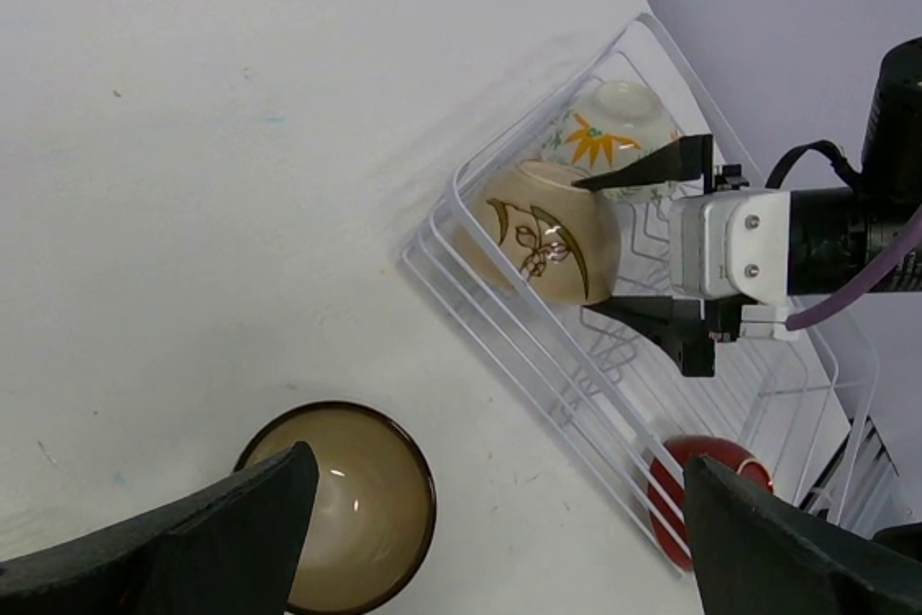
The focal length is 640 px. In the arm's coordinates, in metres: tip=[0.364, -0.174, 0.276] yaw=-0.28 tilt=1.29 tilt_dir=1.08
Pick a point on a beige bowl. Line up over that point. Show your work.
Beige bowl: pixel (369, 533)
Going straight down, the gripper lands at: (228, 548)
Offset right in the picture ≈ 0.073 m
Offset up in the picture ≈ 0.013 m
Picture right, in the arm's axes = (cos(yaw), sin(yaw)) = (cos(-0.28), sin(-0.28)) = (0.961, -0.276)
Picture up, in the arm's axes = (-sin(yaw), cos(yaw)) = (0.276, 0.961)
Move = offset right × picture right + offset up × picture up = 0.073 × (0.961, -0.276) + 0.013 × (0.276, 0.961) = (0.074, -0.008) m
Goal = tip + move = (0.364, -0.174) + (0.074, -0.008) = (0.438, -0.182) m
Length of the move = √(0.074² + (-0.008)²) = 0.074 m
Lined up before the move (within 0.02 m)? 0.074 ≥ 0.02, so no
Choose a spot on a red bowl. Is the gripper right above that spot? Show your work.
Red bowl: pixel (739, 451)
Going straight down, the gripper lands at: (228, 548)
Offset right in the picture ≈ 0.354 m
Offset up in the picture ≈ 0.097 m
Picture right, in the arm's axes = (cos(yaw), sin(yaw)) = (cos(-0.28), sin(-0.28)) = (0.961, -0.276)
Picture up, in the arm's axes = (-sin(yaw), cos(yaw)) = (0.276, 0.961)
Move = offset right × picture right + offset up × picture up = 0.354 × (0.961, -0.276) + 0.097 × (0.276, 0.961) = (0.367, -0.004) m
Goal = tip + move = (0.364, -0.174) + (0.367, -0.004) = (0.731, -0.178) m
Length of the move = √(0.367² + (-0.004)²) = 0.367 m
Lined up (within 0.02 m)? 0.367 ≥ 0.02, so no
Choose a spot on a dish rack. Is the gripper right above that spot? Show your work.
Dish rack: pixel (575, 345)
Going straight down, the gripper lands at: (228, 548)
Offset right in the picture ≈ 0.153 m
Offset up in the picture ≈ 0.123 m
Picture right, in the arm's axes = (cos(yaw), sin(yaw)) = (cos(-0.28), sin(-0.28)) = (0.961, -0.276)
Picture up, in the arm's axes = (-sin(yaw), cos(yaw)) = (0.276, 0.961)
Move = offset right × picture right + offset up × picture up = 0.153 × (0.961, -0.276) + 0.123 × (0.276, 0.961) = (0.181, 0.076) m
Goal = tip + move = (0.364, -0.174) + (0.181, 0.076) = (0.545, -0.098) m
Length of the move = √(0.181² + 0.076²) = 0.196 m
Lined up (within 0.02 m)? 0.196 ≥ 0.02, so no
